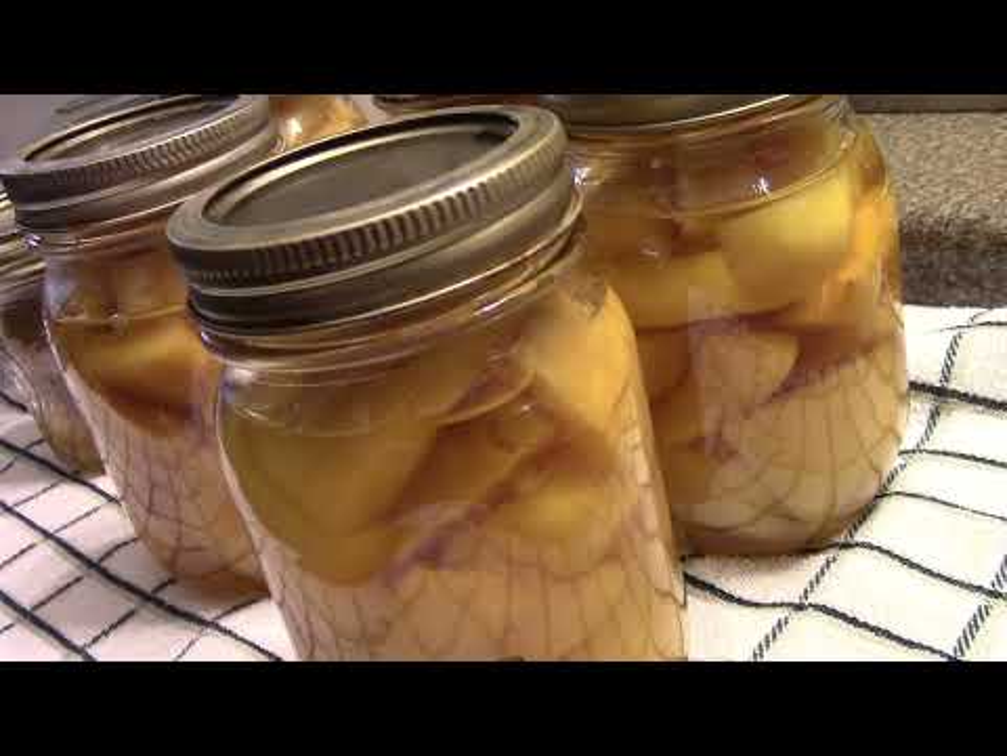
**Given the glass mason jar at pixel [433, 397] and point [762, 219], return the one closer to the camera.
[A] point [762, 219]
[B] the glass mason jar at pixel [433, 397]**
[B]

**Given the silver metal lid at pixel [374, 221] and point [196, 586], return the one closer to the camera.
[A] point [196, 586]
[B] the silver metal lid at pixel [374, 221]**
[B]

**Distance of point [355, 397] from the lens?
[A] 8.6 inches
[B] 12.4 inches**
[B]

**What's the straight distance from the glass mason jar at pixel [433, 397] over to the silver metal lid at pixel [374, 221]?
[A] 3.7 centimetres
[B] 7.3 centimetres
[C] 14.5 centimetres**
[A]

